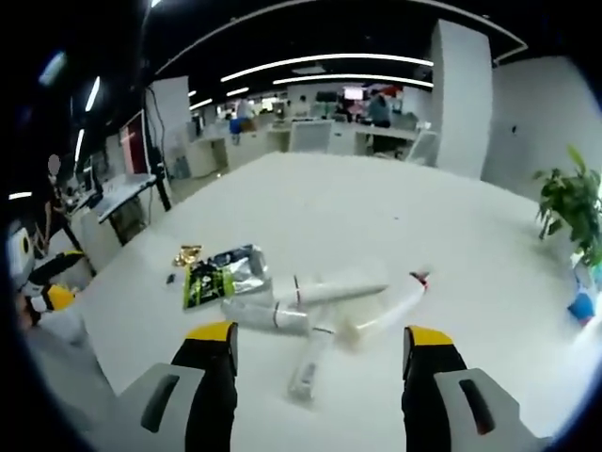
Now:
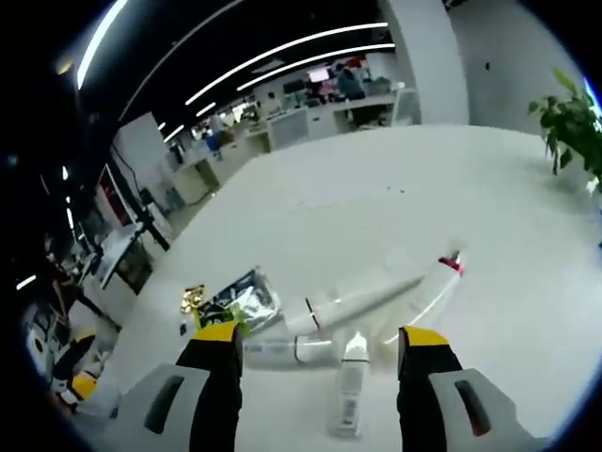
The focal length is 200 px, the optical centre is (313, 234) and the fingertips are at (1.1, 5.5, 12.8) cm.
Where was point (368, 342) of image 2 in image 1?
[335, 323]
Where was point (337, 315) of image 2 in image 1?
[316, 296]
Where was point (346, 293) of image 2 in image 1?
[328, 280]
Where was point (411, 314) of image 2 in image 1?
[380, 310]
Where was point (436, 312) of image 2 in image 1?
[400, 314]
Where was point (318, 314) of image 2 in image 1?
[302, 291]
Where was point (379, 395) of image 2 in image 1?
[338, 370]
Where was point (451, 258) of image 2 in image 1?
[420, 275]
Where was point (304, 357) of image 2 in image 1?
[281, 322]
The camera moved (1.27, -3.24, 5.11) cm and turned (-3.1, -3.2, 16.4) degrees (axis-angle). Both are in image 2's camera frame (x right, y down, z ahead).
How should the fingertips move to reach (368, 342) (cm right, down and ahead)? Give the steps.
Same point in image 1: (335, 323)
Lens distortion: too large to triangulate
Depth ≈ 17.8 cm
Right of the camera ≈ 5.7 cm
Down from the camera ≈ 11.0 cm
From the fingertips = (right, down, depth) − fingertips = (5.7, 11.0, 17.8) − (1.1, 5.5, 12.8) = (4.6, 5.5, 5.0) cm
If I closed now, would that point be between the fingertips? no
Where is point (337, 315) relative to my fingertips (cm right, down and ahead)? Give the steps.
Same point in image 1: (316, 296)
Lens distortion: too large to triangulate
Depth ≈ 21.6 cm
Right of the camera ≈ 2.8 cm
Down from the camera ≈ 9.4 cm
From the fingertips = (right, down, depth) − fingertips = (2.8, 9.4, 21.6) − (1.1, 5.5, 12.8) = (1.7, 3.9, 8.8) cm
If I closed now, would that point be between the fingertips? no
